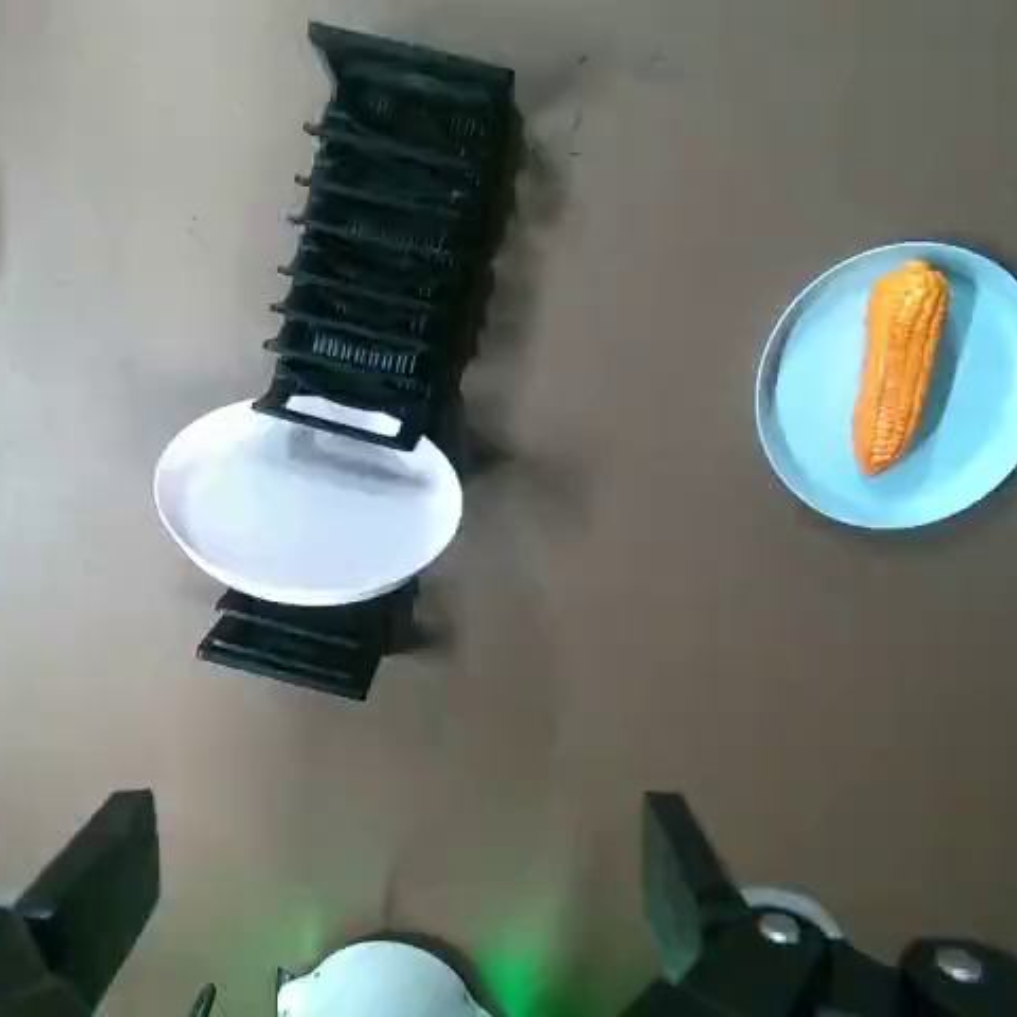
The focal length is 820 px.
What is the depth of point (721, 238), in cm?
53.6
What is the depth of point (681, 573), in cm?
59.0
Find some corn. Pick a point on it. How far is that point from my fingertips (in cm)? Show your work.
Where the fingertips would meet: pixel (404, 799), depth ≈ 15.6 cm
Corn: pixel (893, 361), depth ≈ 50.5 cm
Forward = object depth - fingertip depth = 50.5 - 15.6 = 34.9 cm
Right of the fingertips ≈ 28.3 cm
Down from the fingertips ≈ -14.8 cm
Distance = sqrt(forward^2 + right^2 + down^2) = sqrt(34.9^2 + 28.3^2 + (-14.8)^2) = 47.3 cm
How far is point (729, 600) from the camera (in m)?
0.592
